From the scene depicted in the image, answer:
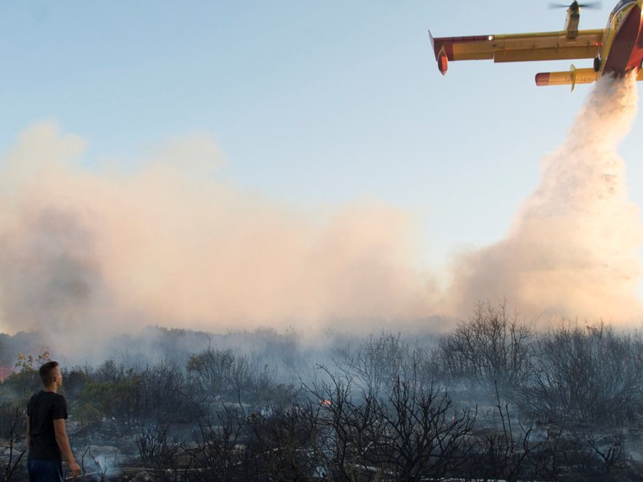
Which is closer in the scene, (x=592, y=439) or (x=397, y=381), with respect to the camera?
(x=397, y=381)

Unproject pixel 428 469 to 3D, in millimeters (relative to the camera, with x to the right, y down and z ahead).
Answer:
(1153, 2448, 5917)

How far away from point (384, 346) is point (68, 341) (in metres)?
21.2

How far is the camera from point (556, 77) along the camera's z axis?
2129cm

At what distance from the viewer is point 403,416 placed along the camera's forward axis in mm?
5871

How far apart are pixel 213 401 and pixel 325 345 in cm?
1364

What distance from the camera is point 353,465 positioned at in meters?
5.75

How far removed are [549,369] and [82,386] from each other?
1647 centimetres

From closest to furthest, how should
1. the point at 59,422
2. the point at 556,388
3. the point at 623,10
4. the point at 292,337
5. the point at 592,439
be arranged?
the point at 59,422, the point at 592,439, the point at 556,388, the point at 623,10, the point at 292,337

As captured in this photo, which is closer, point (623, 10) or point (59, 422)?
point (59, 422)

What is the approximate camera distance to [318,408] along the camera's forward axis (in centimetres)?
712

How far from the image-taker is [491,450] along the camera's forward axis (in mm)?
6197

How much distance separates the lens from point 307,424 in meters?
7.33

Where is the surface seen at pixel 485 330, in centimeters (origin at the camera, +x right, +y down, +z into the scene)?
(642, 349, 2147)

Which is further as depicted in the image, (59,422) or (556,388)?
(556,388)

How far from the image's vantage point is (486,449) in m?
9.79

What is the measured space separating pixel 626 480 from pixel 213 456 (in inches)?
234

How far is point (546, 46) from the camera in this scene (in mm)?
19766

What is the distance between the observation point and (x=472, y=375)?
20.6 metres

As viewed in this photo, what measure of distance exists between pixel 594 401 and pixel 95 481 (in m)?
11.2

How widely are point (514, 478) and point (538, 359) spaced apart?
1356cm

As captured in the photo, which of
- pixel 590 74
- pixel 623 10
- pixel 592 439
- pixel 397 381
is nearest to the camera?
pixel 397 381

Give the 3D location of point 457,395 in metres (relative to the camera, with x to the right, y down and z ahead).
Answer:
(4.89, 5.54, 19.83)
